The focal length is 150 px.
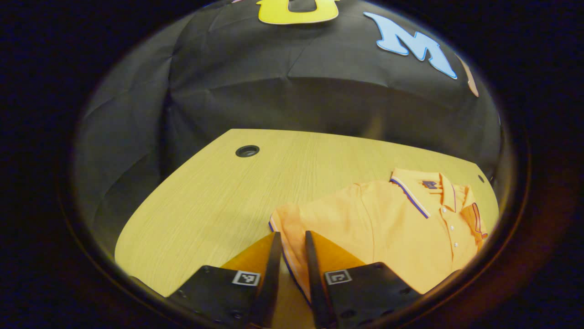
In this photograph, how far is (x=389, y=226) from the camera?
0.15 meters

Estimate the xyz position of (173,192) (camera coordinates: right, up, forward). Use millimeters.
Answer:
(-216, -50, 196)

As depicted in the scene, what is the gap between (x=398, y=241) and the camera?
126 mm

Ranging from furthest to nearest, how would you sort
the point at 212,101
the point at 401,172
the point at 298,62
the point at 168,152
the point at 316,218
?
the point at 168,152 > the point at 212,101 > the point at 298,62 > the point at 401,172 > the point at 316,218

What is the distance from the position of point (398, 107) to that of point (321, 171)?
0.34 meters

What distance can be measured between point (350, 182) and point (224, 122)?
17.69 inches

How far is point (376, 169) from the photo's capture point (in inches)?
10.44

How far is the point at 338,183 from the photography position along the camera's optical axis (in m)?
0.23

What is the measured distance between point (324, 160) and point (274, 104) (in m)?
0.24

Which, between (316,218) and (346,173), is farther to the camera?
(346,173)

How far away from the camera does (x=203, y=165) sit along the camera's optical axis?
0.27m

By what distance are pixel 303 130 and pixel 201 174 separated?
1.019ft

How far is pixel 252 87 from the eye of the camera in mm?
361

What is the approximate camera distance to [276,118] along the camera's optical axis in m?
0.42

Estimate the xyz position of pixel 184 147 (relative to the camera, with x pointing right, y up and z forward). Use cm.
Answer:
(-51.8, 11.1, 55.3)

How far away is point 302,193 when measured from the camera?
214mm

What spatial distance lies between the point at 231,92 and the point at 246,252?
479 millimetres

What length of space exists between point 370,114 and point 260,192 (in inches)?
14.69

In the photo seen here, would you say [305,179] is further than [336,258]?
Yes

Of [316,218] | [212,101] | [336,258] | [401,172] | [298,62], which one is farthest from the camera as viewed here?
[212,101]

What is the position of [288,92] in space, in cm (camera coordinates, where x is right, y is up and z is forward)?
(-1.1, 24.2, 35.9)

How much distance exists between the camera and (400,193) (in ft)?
0.62

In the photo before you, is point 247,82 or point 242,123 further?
point 242,123
